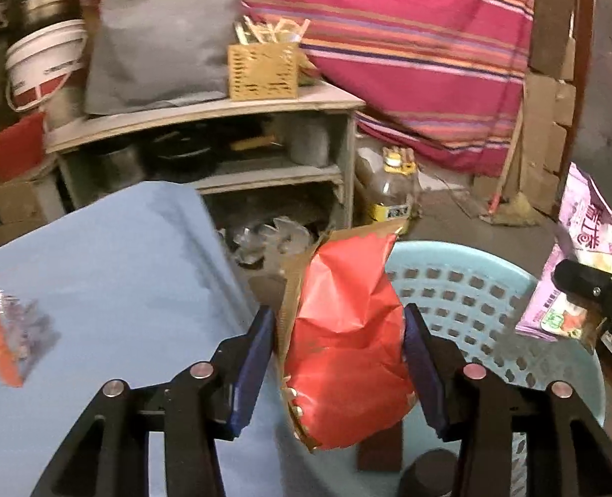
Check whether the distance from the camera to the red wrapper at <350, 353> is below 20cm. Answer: Yes.
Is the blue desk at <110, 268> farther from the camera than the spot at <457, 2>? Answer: No.
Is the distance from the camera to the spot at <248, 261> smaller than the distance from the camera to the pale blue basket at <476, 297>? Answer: No.
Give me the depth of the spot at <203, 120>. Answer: 75.4cm.
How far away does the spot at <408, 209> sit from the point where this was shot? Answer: 104.2cm.
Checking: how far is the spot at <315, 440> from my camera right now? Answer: 9.9cm.
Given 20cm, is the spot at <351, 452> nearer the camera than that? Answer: No.
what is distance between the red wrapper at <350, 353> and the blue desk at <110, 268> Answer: 28.6cm.
